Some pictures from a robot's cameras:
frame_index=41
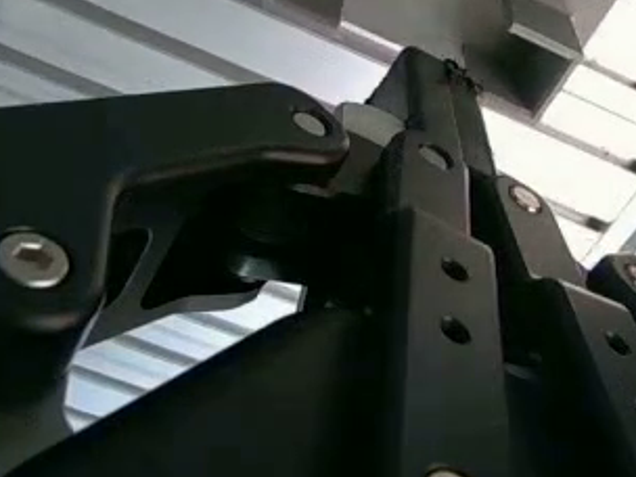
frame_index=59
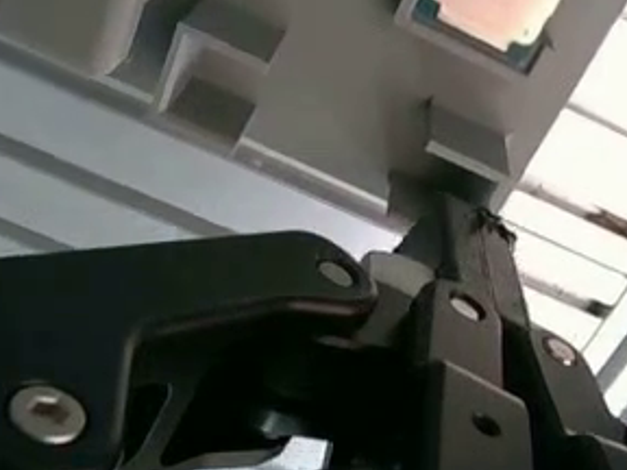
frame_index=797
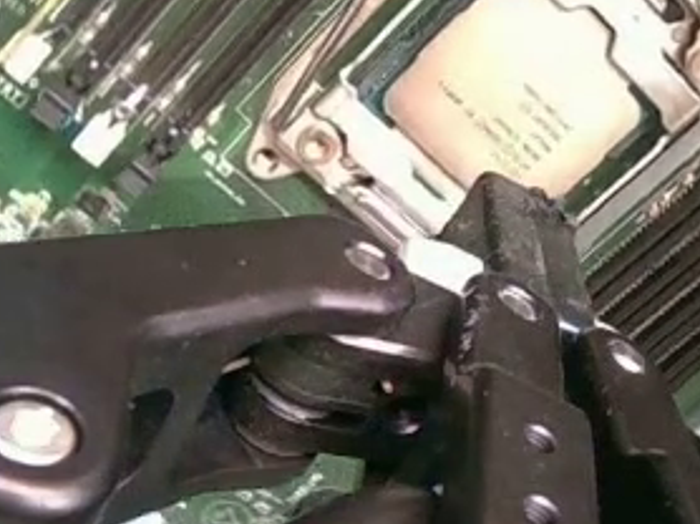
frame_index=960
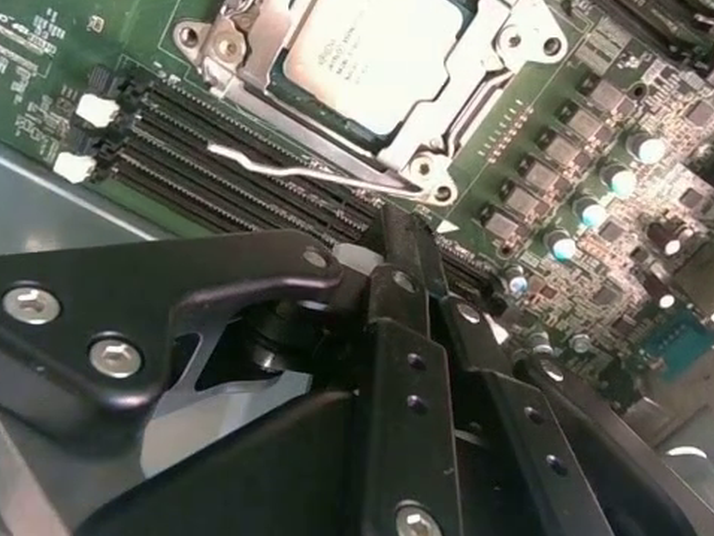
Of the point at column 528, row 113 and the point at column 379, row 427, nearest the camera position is the point at column 379, row 427.
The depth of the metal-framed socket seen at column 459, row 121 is 18.9 centimeters.
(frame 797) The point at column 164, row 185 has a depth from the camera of 23.2 centimeters.
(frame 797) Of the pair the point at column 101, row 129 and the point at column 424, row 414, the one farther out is the point at column 101, row 129.
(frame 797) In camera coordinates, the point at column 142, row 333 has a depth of 8.6 centimeters.
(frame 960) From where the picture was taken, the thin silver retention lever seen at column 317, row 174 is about 20.1 centimeters away.
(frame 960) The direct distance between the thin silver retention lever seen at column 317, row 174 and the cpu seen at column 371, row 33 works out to 5.0 centimeters.
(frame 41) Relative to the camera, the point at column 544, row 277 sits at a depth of 10.7 centimeters.
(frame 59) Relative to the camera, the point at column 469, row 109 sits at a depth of 33.5 centimeters.
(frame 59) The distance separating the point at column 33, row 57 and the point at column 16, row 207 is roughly 6.9 centimeters.
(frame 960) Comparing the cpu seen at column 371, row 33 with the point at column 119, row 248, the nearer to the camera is the point at column 119, row 248.
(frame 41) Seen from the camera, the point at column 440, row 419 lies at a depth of 7.2 centimeters.
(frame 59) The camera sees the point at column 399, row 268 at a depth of 13.4 centimeters.
